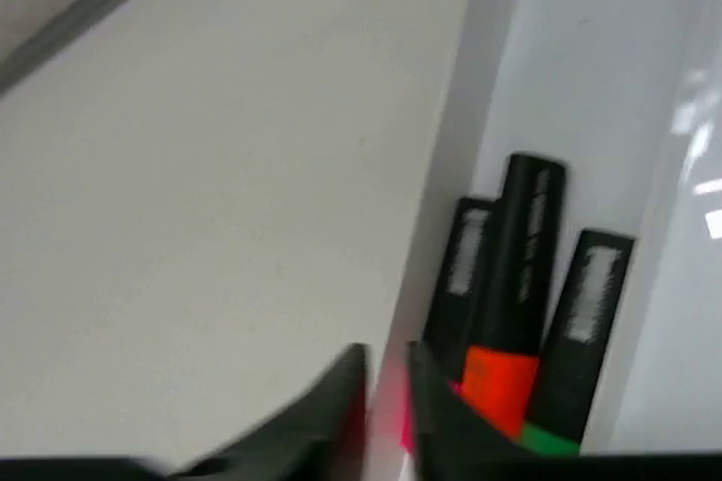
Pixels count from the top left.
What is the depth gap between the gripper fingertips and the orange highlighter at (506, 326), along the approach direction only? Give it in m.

0.041

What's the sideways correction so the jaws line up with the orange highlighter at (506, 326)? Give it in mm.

40 to the right

